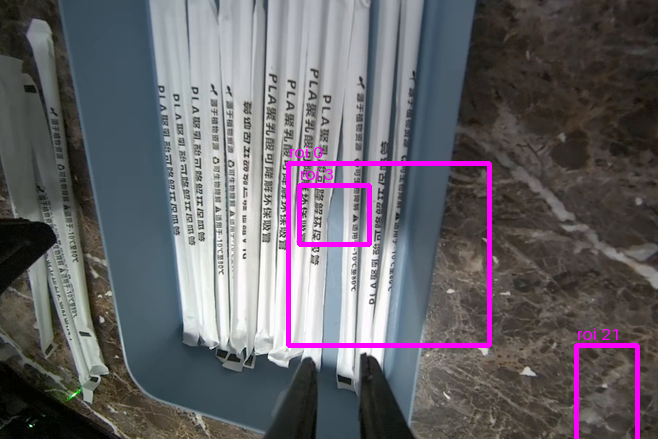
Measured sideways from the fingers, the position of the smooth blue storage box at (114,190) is 5.1 inches to the left.
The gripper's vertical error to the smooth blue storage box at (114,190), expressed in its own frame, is 1.6 inches up.
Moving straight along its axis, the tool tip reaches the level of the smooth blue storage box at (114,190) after 2.8 inches.
